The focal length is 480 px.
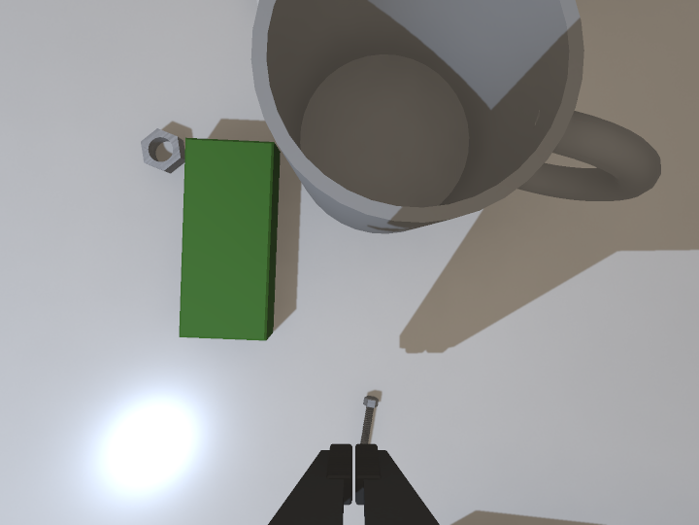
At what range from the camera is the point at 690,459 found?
181 mm

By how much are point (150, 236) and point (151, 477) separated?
0.291 ft

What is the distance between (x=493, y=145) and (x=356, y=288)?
0.227 ft

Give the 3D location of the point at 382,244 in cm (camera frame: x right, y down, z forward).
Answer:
(1.2, -0.7, 17.7)

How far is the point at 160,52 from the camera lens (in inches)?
6.82

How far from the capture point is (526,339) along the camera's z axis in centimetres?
17.8

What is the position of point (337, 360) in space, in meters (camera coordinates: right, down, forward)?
(-0.004, 0.036, 0.178)

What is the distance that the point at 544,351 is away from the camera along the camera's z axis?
0.586ft

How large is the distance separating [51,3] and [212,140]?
8.2cm

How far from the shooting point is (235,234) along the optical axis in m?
0.158

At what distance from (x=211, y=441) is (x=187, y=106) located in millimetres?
122

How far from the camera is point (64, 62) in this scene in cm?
17.3

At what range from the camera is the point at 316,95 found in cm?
17.1

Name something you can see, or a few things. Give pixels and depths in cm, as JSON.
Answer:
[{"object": "bolt", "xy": [368, 417], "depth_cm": 17.5}, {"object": "mug", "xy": [435, 107], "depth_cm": 17.1}, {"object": "block", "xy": [229, 239], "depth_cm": 15.8}, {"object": "nut", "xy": [155, 142], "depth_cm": 17.1}]

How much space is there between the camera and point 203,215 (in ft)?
0.518
